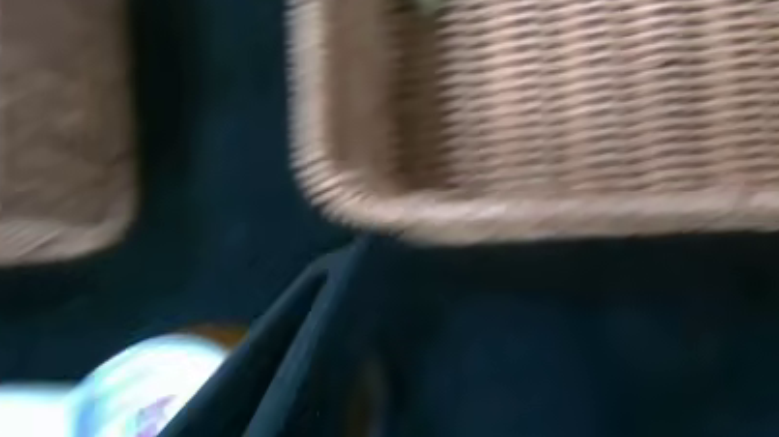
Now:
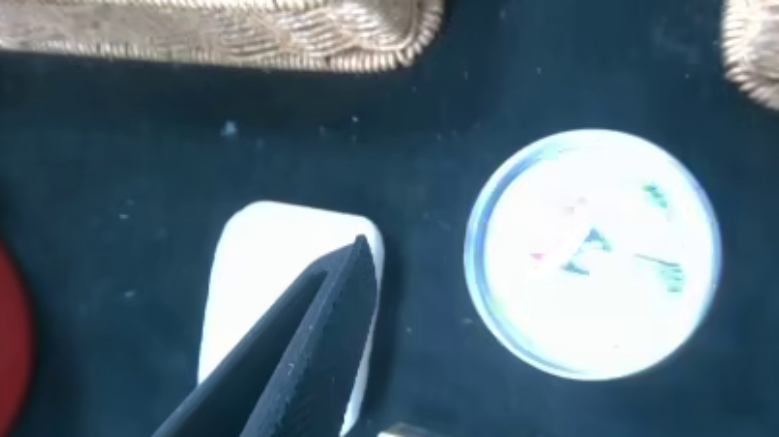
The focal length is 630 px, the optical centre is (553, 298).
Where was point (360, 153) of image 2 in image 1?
[86, 327]
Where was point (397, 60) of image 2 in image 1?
[103, 242]
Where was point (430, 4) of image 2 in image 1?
[120, 193]
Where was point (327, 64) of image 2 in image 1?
[41, 254]
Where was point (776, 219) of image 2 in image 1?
[448, 337]
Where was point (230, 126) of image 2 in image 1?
out of view
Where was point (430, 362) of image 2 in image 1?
out of view
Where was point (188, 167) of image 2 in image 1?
out of view
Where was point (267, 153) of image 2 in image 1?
[3, 338]
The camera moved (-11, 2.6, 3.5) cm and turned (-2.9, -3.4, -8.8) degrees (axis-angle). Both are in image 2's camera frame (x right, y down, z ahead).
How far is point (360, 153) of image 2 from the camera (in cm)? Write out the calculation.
Match in image 1: (86, 327)
Lens distortion: small
Corrected for the turn = (86, 327) rotated by (2.9, 3.4, 8.8) degrees = (144, 228)
Disparity in x = 144 - 360 = -216 px
Pixels from centre = 144 - 553 = -409 px
Depth = (focal length * move right - pixels from centre * move ahead) / disparity = (630 * (-11) - (-409) * 3.5) / (-216) = (-6930 - (-1431.5)) / (-216) = -5498.5 / (-216) = 25.5 cm
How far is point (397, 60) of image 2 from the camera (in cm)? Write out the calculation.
Match in image 1: (103, 242)
Lens distortion: small
Corrected for the turn = (103, 242) rotated by (2.9, 3.4, 8.8) degrees = (169, 149)
Disparity in x = 169 - 397 = -228 px
Pixels from centre = 169 - 553 = -384 px
Depth = (focal length * move right - pixels from centre * move ahead) / disparity = (630 * (-11) - (-384) * 3.5) / (-228) = (-6930 - (-1344)) / (-228) = -5586 / (-228) = 24.5 cm
